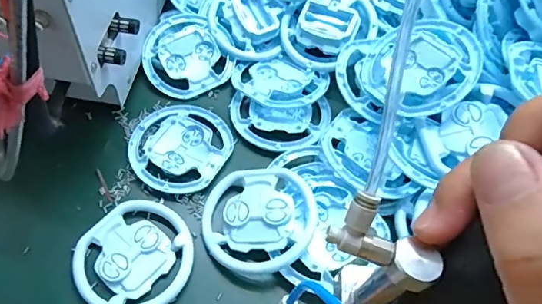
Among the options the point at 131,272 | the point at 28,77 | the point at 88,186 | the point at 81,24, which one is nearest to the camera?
the point at 28,77

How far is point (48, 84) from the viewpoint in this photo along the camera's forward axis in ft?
1.393

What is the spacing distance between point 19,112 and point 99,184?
0.210 metres

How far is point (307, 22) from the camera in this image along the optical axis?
0.524m

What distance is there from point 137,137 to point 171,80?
0.082 metres

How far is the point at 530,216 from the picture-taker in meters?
0.110

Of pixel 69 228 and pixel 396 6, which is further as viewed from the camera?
pixel 396 6

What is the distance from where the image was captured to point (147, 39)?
52.7 cm

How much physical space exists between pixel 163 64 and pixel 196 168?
0.140 meters

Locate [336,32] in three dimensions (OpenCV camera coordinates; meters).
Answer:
(0.069, -0.131, 0.518)

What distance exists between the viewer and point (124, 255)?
0.402 m

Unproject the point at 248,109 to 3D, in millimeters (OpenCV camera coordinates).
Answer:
(-26, -47, 507)

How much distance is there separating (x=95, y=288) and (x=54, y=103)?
0.170 metres

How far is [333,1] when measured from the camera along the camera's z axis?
0.524 m

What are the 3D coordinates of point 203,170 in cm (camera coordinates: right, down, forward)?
(-6.8, 1.8, 46.2)

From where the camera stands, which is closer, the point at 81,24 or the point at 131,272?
the point at 81,24

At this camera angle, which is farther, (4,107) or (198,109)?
(198,109)

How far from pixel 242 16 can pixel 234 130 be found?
13.9 cm

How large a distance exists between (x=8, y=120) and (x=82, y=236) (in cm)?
19.5

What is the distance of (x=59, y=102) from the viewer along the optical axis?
0.409 metres

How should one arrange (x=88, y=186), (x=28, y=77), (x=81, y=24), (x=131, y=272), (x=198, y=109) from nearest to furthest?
(x=28, y=77) < (x=81, y=24) < (x=131, y=272) < (x=88, y=186) < (x=198, y=109)

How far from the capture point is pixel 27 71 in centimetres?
22.7

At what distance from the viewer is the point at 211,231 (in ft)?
1.414
